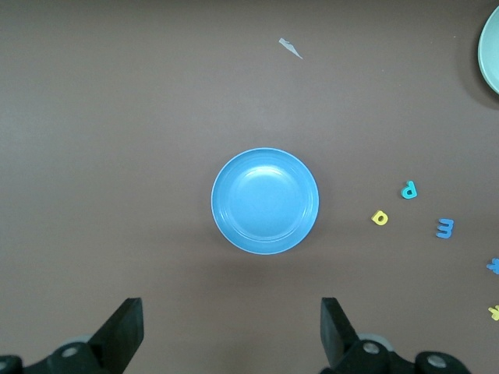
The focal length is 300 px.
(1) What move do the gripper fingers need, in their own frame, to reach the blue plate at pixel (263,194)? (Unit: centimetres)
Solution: right by 3.2, then up by 1.9, then forward by 41.1
